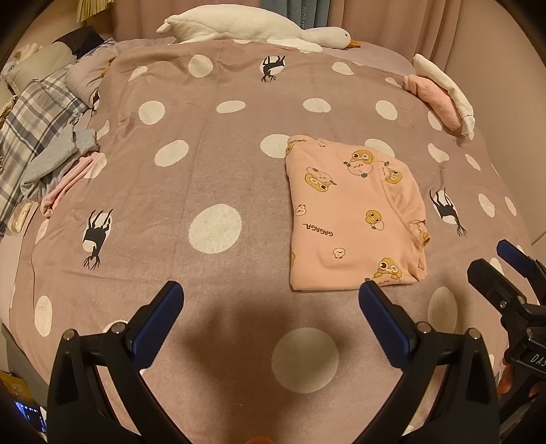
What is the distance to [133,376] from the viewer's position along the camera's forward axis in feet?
0.13

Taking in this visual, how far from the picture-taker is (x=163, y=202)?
0.876ft

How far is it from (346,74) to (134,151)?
0.56m

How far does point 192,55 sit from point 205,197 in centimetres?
42.5

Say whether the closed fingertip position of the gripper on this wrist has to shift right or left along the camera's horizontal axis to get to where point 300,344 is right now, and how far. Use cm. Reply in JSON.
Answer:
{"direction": "right", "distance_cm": 2.6}

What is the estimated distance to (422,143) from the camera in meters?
0.39

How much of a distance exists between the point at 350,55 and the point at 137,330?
1015 millimetres

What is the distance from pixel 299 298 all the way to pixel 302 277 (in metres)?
0.02

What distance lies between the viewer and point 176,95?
0.41 meters

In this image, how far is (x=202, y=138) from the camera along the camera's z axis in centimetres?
34.8

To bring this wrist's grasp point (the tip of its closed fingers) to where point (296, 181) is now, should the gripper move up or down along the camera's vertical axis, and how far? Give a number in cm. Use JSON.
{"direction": "up", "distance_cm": 8.5}

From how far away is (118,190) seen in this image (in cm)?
27.8

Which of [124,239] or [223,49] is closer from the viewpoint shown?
[124,239]

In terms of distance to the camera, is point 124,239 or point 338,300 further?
point 124,239

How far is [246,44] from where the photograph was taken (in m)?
0.43

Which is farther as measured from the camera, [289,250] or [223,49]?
[223,49]

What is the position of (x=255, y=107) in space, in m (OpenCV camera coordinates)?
(-0.041, -0.255, 0.412)

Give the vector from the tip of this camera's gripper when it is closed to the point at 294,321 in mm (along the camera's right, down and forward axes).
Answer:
(21, 62, 60)

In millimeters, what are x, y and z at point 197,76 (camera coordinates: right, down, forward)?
(-196, -377, 414)

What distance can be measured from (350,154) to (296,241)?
17.2 cm

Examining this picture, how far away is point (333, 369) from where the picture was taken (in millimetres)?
162

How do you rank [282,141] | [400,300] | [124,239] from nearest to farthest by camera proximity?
[400,300] < [124,239] < [282,141]

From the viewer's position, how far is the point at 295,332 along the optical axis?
18.4cm

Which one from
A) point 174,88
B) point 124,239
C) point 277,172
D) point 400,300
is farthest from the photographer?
point 174,88

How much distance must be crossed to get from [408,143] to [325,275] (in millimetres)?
390

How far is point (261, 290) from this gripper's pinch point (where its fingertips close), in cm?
8.3

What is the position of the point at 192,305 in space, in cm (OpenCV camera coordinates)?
(-8.4, 8.5, 19.5)
